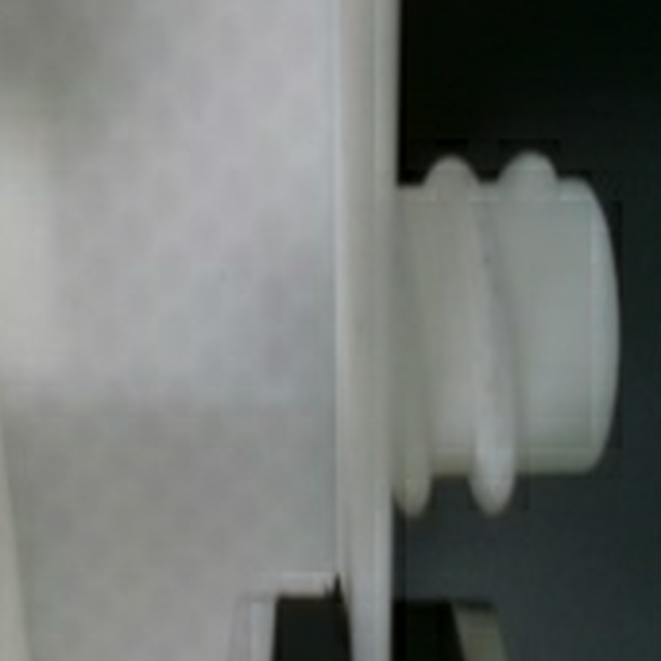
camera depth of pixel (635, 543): 5 in
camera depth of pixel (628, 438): 5 in
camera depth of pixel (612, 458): 5 in
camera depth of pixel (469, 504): 5 in
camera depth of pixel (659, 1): 4 in
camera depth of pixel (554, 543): 5 in
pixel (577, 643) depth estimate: 5 in
